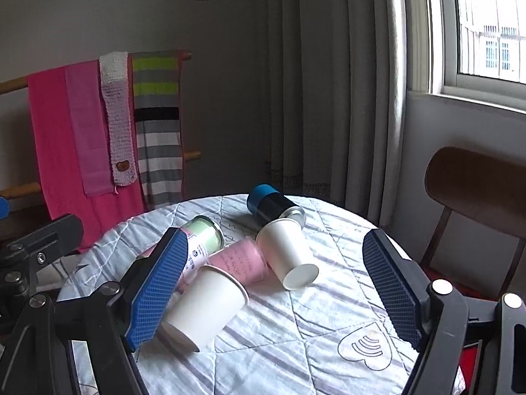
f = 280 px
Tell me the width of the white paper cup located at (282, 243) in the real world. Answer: approx. 0.059 m
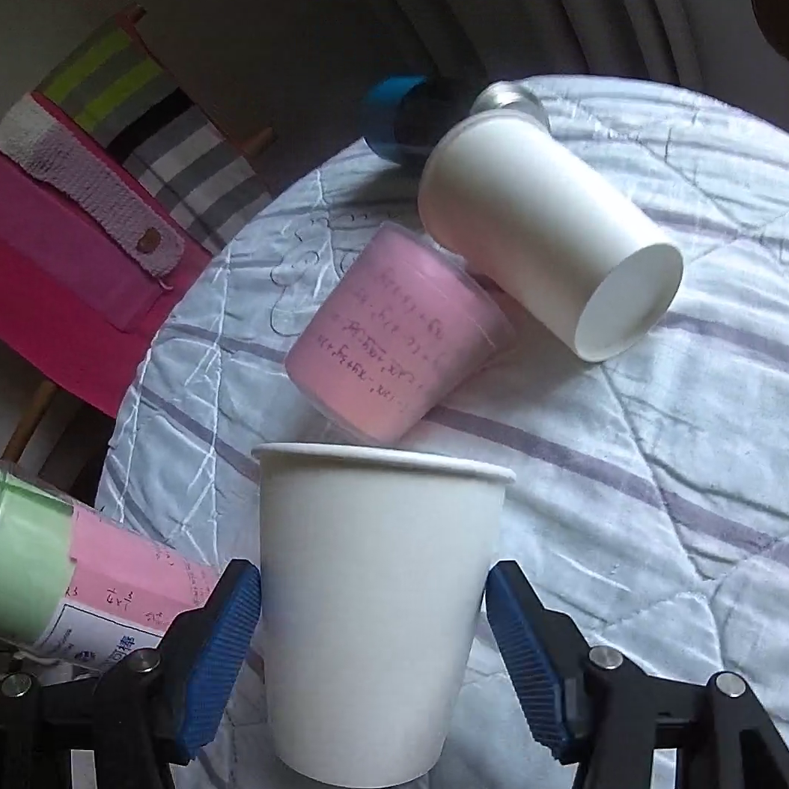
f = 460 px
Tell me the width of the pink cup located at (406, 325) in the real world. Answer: approx. 0.053 m
